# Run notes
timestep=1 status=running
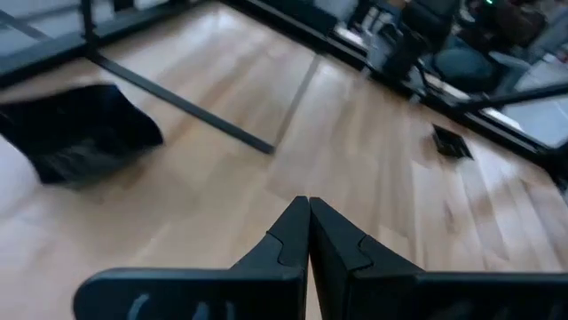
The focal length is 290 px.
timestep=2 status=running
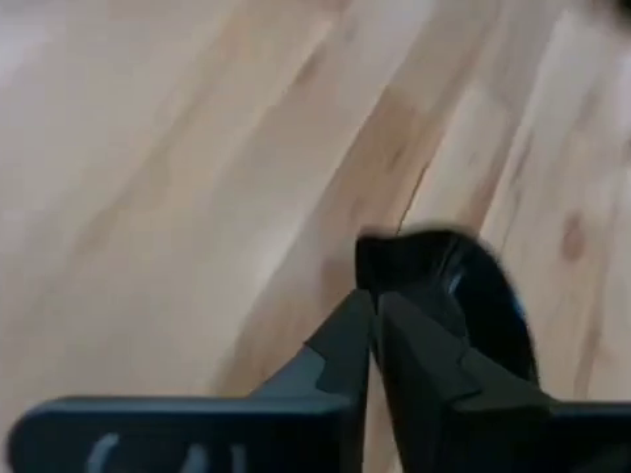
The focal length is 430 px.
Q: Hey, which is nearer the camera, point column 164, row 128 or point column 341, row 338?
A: Point column 341, row 338.
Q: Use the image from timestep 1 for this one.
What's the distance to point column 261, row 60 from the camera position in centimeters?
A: 45 centimeters.
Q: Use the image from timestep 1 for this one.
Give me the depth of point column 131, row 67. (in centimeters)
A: 33 centimeters.
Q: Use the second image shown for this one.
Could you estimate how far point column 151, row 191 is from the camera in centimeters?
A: 18 centimeters.
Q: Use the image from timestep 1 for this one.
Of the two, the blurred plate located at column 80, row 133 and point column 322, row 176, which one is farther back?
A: Point column 322, row 176.
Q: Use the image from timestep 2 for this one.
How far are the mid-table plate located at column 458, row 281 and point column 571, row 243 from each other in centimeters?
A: 12 centimeters.
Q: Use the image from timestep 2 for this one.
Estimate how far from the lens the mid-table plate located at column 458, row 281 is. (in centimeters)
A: 20 centimeters.
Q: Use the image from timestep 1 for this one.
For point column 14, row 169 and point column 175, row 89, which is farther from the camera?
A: Point column 175, row 89.
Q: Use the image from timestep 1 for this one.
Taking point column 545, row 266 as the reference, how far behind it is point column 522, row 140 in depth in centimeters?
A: 21 centimeters.
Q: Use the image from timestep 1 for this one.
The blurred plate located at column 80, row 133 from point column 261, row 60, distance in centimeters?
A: 28 centimeters.
